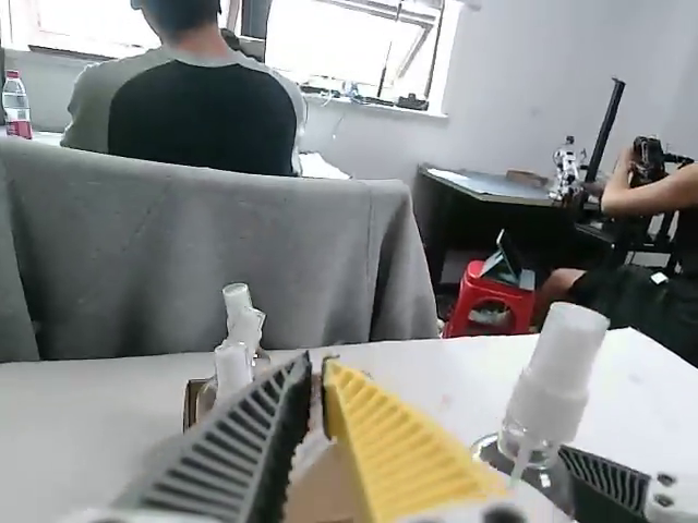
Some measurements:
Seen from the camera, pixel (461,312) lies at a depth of one hundred seventy-five centimetres.
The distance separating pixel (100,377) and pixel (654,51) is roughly two hundred eighty-four centimetres.
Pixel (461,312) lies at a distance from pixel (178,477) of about one hundred seventy-three centimetres.
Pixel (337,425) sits eleven centimetres from the camera.
